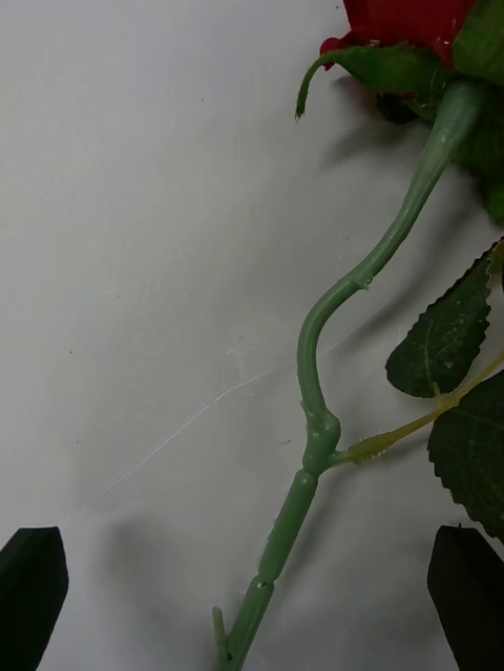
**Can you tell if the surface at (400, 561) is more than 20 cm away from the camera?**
no

